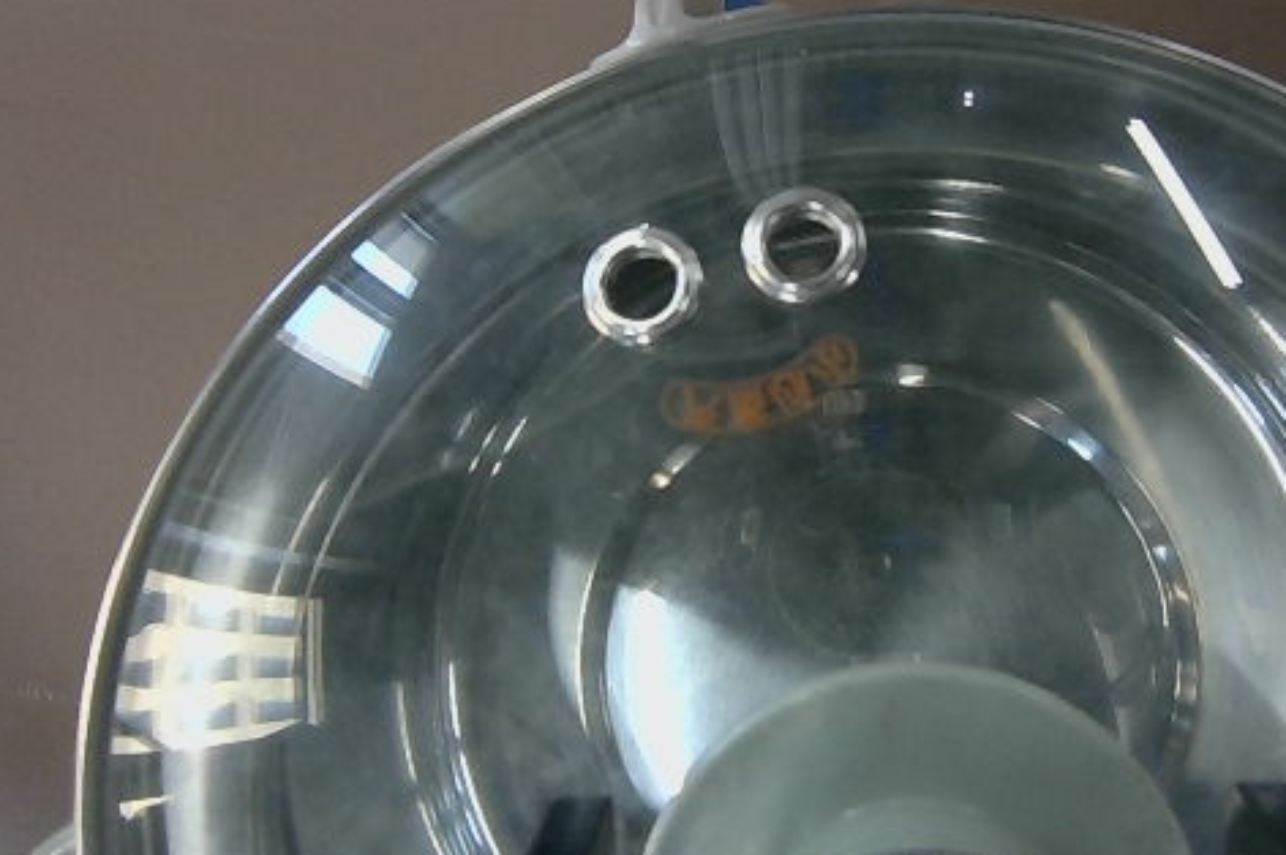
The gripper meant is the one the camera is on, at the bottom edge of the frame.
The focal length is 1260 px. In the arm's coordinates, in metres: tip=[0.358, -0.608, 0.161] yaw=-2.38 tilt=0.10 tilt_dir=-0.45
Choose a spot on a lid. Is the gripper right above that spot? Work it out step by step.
Lid: pixel (805, 347)
Spot straight below the gripper: (916, 837)
Gap right in the image ≈ -0.018 m
Gap up in the image ≈ 0.064 m
Image right, in the arm's axes = (cos(yaw), sin(yaw)) = (cos(-2.38), sin(-2.38)) = (-0.724, -0.690)
Image up, in the arm's axes = (-sin(yaw), cos(yaw)) = (0.690, -0.724)
Move = gap right × image right + gap up × image up = -0.018 × (-0.724, -0.690) + 0.064 × (0.690, -0.724) = (0.057, -0.034) m
Goal = tip + move = (0.358, -0.608) + (0.057, -0.034) = (0.415, -0.642) m
Distance to move = √(0.057² + (-0.034)²) = 0.066 m
Lined up (within 0.02 m)? 0.066 ≥ 0.02, so no
